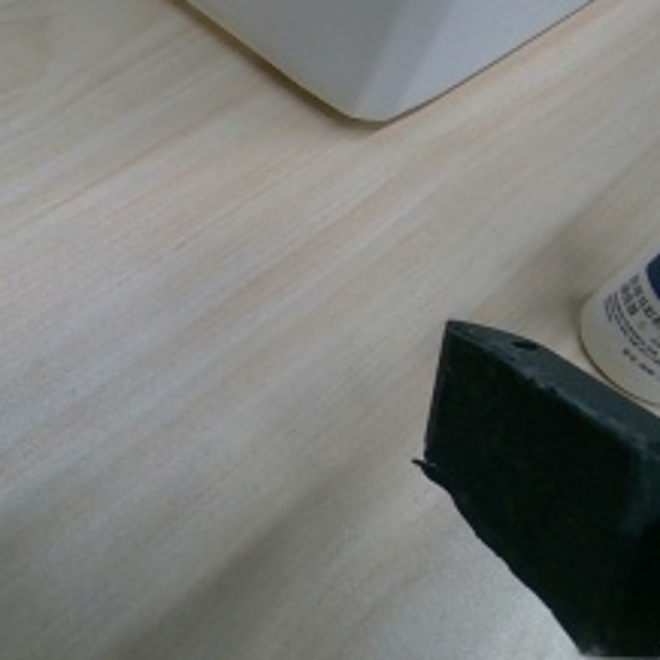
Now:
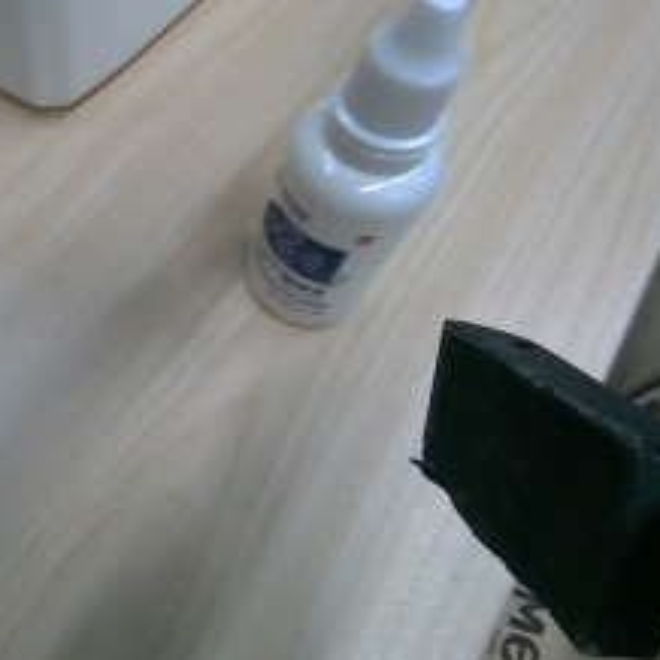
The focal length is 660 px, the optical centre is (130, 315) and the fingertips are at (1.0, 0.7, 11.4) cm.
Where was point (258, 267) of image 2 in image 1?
[618, 323]
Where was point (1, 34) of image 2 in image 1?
[353, 29]
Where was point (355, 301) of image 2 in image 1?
out of view
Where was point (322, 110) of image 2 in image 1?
out of view
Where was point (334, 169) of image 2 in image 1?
out of view
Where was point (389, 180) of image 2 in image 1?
out of view
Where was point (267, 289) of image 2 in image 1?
[624, 349]
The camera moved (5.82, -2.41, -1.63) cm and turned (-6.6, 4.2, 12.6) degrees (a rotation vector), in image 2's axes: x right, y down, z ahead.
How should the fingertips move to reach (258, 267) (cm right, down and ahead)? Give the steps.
In image 1: (618, 323)
Lens distortion: small
Without the rotation = (618, 323) rotated by (6.6, -4.2, -12.6) degrees = (536, 151)
Parallax in x = 536 - 258 = 278 px
Pixels from centre = 536 - 130 = 406 px
Depth = (focal length * move right - pixels from centre * move ahead) / parallax = (660 * 5.82 - 406 * (-1.63)) / 278 = (3841.2 - (-661.78)) / 278 = 4502.98 / 278 = 16.2 cm
Right of the camera = (x - centre x) * depth / focal length = (258 - 130) * 16.2 / 660 = 3.1 cm
Down from the camera = (y - centre y) * depth / focal length = (267 - 315) * 16.2 / 660 = -1.2 cm
From the fingertips = (right, down, depth) - fingertips = (3.1, -1.2, 16.2) - (1.0, 0.7, 11.4) = (2.1, -1.9, 4.8) cm
Is that point where the fingertips would close? no
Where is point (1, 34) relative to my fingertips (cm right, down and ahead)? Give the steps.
In image 1: (353, 29)
Lens distortion: small
Without the rotation = (353, 29) rotated by (6.6, -4.2, -12.6) degrees = (234, -99)
Parallax in x = 234 - 1 = 233 px
Pixels from centre = 234 - 130 = 104 px
Depth = (focal length * move right - pixels from centre * move ahead) / parallax = (660 * 5.82 - 104 * (-1.63)) / 233 = (3841.2 - (-169.52)) / 233 = 4010.72 / 233 = 17.2 cm
Right of the camera = (x - centre x) * depth / focal length = (1 - 130) * 17.2 / 660 = -3.4 cm
Down from the camera = (y - centre y) * depth / focal length = (34 - 315) * 17.2 / 660 = -7.3 cm
From the fingertips = (right, down, depth) - fingertips = (-3.4, -7.3, 17.2) - (1.0, 0.7, 11.4) = (-4.4, -8.0, 5.8) cm
Is that point where the fingertips would close? no
